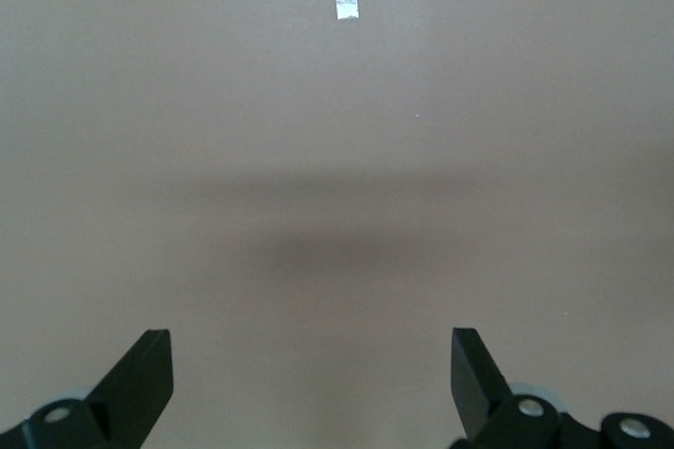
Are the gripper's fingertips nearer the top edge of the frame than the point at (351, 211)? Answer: No.
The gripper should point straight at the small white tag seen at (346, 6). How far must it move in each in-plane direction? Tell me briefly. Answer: Move the gripper 1.6 cm right and 20.3 cm up.
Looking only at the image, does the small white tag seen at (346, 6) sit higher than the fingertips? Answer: Yes.
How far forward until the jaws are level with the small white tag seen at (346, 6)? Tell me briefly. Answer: 39.6 cm.
